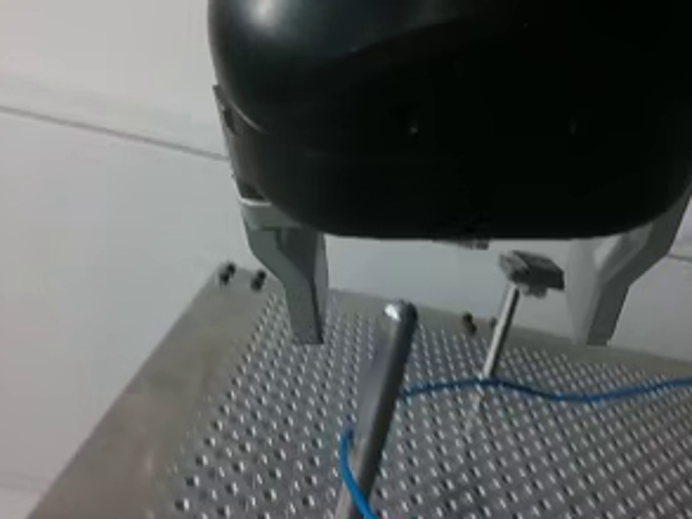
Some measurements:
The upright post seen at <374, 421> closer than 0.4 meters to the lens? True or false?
true

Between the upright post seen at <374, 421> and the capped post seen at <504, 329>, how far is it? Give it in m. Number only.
0.351

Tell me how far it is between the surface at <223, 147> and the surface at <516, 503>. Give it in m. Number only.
0.851

